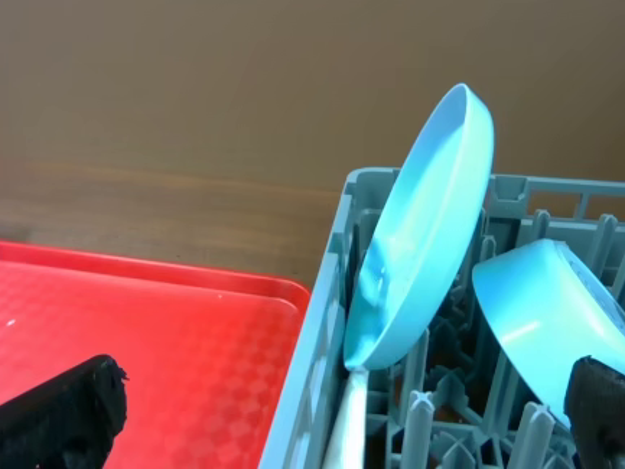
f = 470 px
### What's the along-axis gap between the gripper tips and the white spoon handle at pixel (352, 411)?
About 12 centimetres, forward only.

